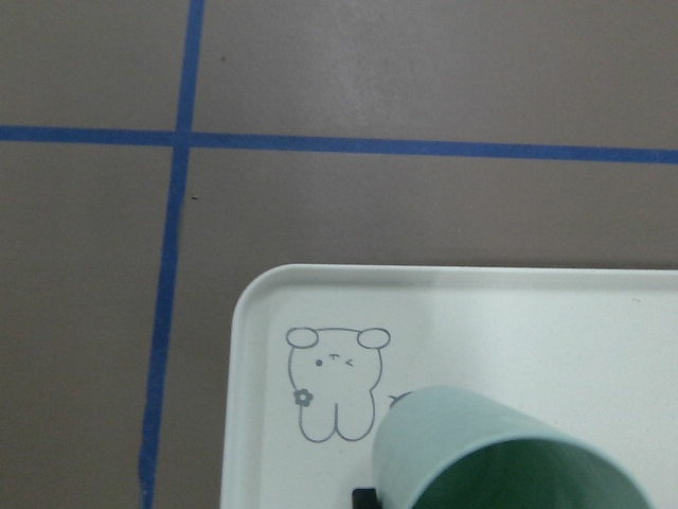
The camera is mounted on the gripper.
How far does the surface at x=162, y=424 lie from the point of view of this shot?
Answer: 27.2 cm
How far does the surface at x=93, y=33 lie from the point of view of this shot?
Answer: 31.2 cm
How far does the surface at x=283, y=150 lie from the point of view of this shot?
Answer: 30.6 cm
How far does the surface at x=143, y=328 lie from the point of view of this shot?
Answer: 28.1 cm
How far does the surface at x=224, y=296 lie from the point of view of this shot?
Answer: 28.7 cm
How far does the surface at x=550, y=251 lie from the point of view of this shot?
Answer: 30.5 cm
